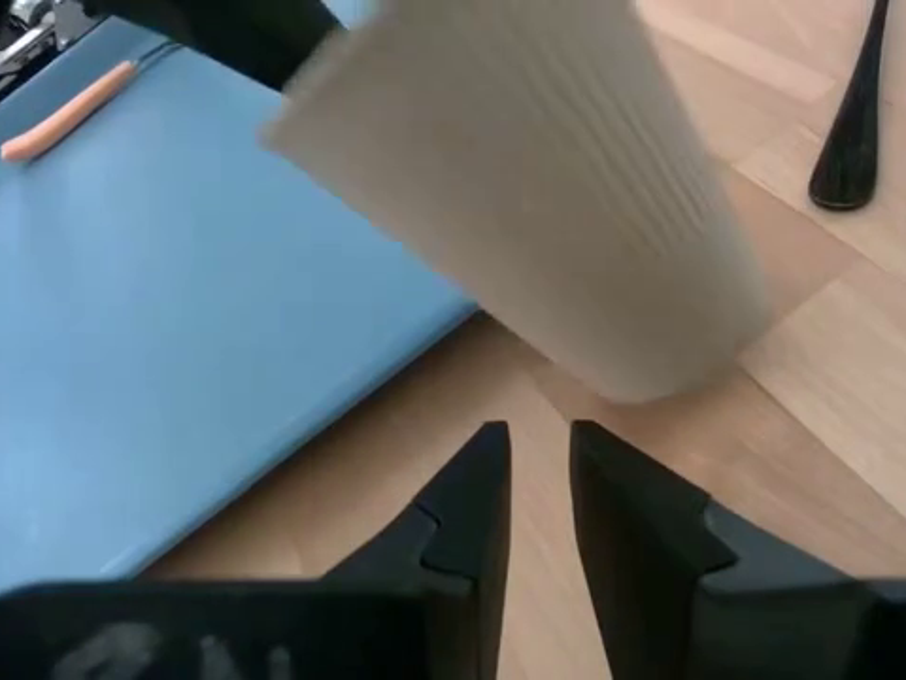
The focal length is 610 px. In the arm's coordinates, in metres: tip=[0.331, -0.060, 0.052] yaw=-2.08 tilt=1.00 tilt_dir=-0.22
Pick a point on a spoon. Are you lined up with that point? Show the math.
Spoon: at (852, 114)
Spot straight below the gripper: (632, 528)
Gap right in the image: about 0.084 m
Gap up in the image: about 0.114 m
Image right, in the arm's axes = (cos(yaw), sin(yaw)) = (cos(-2.08), sin(-2.08)) = (-0.487, -0.873)
Image up, in the arm's axes = (-sin(yaw), cos(yaw)) = (0.873, -0.487)
Move = gap right * image right + gap up * image up = 0.084 * (-0.487, -0.873) + 0.114 * (0.873, -0.487) = (0.059, -0.129) m
Goal = tip + move = (0.331, -0.060) + (0.059, -0.129) = (0.390, -0.189) m
Length of the move = sqrt(0.059^2 + (-0.129)^2) = 0.142 m
Lined up (within 0.02 m)? 0.142 >= 0.02, so no
